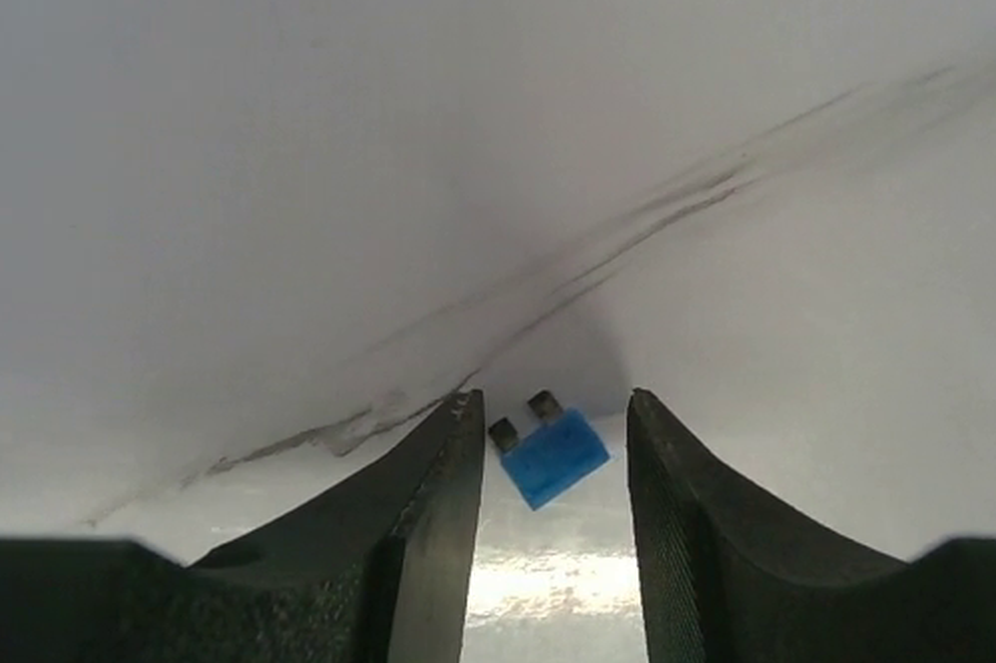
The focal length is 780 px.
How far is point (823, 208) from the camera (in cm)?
15.2
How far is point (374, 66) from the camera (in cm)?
13.7
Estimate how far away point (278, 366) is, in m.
0.146
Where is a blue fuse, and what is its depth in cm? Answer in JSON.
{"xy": [561, 452], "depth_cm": 15.4}
